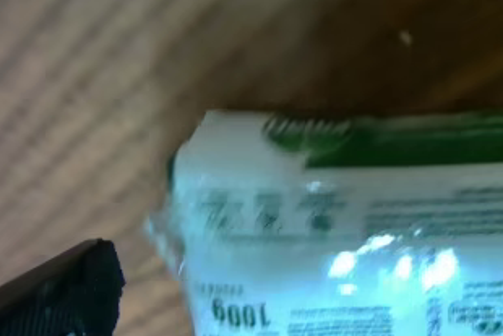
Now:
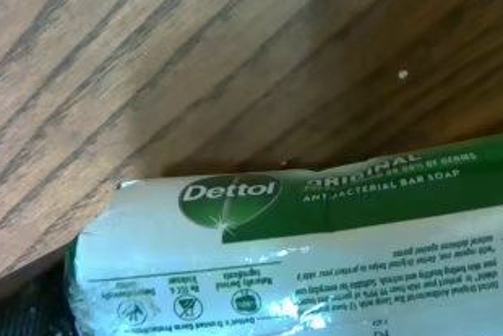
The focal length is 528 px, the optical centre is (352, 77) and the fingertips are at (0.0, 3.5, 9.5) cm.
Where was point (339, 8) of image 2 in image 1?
out of view
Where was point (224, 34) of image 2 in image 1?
[241, 4]
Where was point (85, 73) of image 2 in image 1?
[112, 41]
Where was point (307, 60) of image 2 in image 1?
[318, 26]
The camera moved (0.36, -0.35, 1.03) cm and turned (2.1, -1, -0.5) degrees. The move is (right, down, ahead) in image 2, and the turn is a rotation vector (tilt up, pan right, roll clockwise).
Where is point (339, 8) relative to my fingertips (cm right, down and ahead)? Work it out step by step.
Same point in image 1: out of view, so can't triangulate
Depth by eye ≈ 10.1 cm
Right of the camera = (x − centre x) × depth / focal length = (339 − 352) × 10.1 / 528 = -0.2 cm
Down from the camera = (y − centre y) × depth / focal length = (8 − 77) × 10.1 / 528 = -1.3 cm
Offset = (right, down, depth) − fingertips = (-0.2, -1.3, 10.1) − (0.0, 3.5, 9.5) = (-0.2, -4.8, 0.6) cm
Would the fingertips close on that exact spot? no
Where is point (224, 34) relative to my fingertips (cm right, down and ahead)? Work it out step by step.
Same point in image 1: (241, 4)
Lens distortion: small
Corrected for the turn = (241, 4) rotated by (-2.1, 1, 0.5) degrees = (252, 23)
Disparity in x = 252 − 224 = 28 px
Pixels from centre = 252 − 352 = -100 px
Depth = (focal length × move right − pixels from centre × move ahead) / disparity = (528 × 0.36 − (-100) × 1.03) / 28 = (190.08 − (-103)) / 28 = 293.08 / 28 = 10.5 cm
Right of the camera = (x − centre x) × depth / focal length = (224 − 352) × 10.5 / 528 = -2.5 cm
Down from the camera = (y − centre y) × depth / focal length = (34 − 77) × 10.5 / 528 = -0.9 cm
Offset = (right, down, depth) − fingertips = (-2.5, -0.9, 10.5) − (0.0, 3.5, 9.5) = (-2.5, -4.4, 1.0) cm
Would the fingertips close on that exact spot? no
